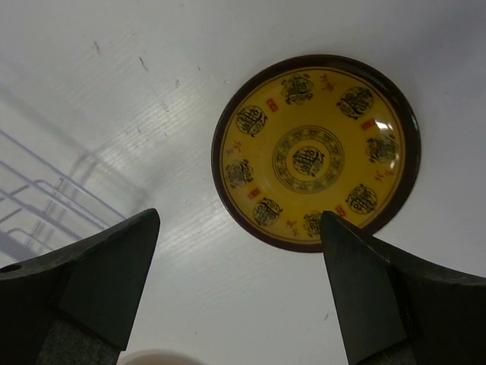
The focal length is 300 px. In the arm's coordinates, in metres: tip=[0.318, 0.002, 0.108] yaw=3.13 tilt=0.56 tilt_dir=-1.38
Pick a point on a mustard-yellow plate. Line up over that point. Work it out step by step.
Mustard-yellow plate: at (317, 136)
Spot straight below the gripper: (258, 166)
Offset right in the image: about 0.044 m
Offset up in the image: about 0.025 m
Image right, in the arm's axes = (cos(yaw), sin(yaw)) = (cos(3.13), sin(3.13)) = (-1.000, 0.012)
Image up, in the arm's axes = (-sin(yaw), cos(yaw)) = (-0.012, -1.000)
Move = offset right * image right + offset up * image up = 0.044 * (-1.000, 0.012) + 0.025 * (-0.012, -1.000) = (-0.044, -0.024) m
Goal = tip + move = (0.318, 0.002) + (-0.044, -0.024) = (0.274, -0.022) m
Distance to move = sqrt((-0.044)^2 + (-0.024)^2) = 0.050 m
Lined up before the move (within 0.02 m)? 0.050 >= 0.02, so no
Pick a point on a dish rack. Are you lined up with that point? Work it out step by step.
Dish rack: at (48, 211)
Spot straight below the gripper: (258, 166)
Offset right in the image: about -0.190 m
Offset up in the image: about -0.045 m
Image right, in the arm's axes = (cos(yaw), sin(yaw)) = (cos(3.13), sin(3.13)) = (-1.000, 0.012)
Image up, in the arm's axes = (-sin(yaw), cos(yaw)) = (-0.012, -1.000)
Move = offset right * image right + offset up * image up = -0.190 * (-1.000, 0.012) + (-0.045) * (-0.012, -1.000) = (0.191, 0.043) m
Goal = tip + move = (0.318, 0.002) + (0.191, 0.043) = (0.509, 0.045) m
Distance to move = sqrt(0.191^2 + 0.043^2) = 0.196 m
Lined up (within 0.02 m)? 0.196 >= 0.02, so no
